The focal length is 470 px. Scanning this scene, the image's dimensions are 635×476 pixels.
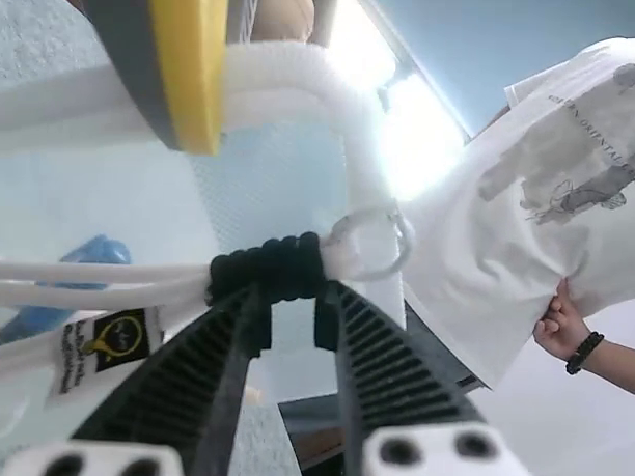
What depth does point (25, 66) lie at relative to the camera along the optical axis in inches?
16.42

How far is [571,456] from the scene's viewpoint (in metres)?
1.64

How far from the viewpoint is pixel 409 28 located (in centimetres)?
206.6

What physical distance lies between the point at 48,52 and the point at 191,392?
501 mm

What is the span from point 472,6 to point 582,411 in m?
1.67

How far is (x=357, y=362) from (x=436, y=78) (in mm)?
2135

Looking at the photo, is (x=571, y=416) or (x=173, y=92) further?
(x=571, y=416)

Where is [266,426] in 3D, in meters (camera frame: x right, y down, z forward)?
(-0.053, 0.193, 0.485)

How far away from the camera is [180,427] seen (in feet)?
0.26

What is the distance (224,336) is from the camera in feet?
0.34

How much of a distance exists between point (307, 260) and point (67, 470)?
7.6 centimetres

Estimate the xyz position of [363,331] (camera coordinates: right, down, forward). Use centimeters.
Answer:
(1.0, 2.1, 10.8)

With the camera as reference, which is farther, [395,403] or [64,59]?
[64,59]

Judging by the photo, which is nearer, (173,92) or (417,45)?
(173,92)

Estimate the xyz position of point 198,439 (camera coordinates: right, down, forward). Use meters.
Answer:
(-0.019, 0.033, 0.077)

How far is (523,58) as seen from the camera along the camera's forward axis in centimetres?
202.9

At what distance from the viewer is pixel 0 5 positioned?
428mm

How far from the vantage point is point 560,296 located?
0.72 meters

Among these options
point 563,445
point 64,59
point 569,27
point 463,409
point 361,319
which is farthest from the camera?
point 569,27

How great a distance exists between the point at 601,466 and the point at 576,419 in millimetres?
163

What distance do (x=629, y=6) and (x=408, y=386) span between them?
2.56 metres

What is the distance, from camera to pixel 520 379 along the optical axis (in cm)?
173.4

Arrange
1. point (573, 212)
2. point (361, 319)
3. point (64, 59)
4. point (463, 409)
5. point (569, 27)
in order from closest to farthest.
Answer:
point (463, 409)
point (361, 319)
point (64, 59)
point (573, 212)
point (569, 27)
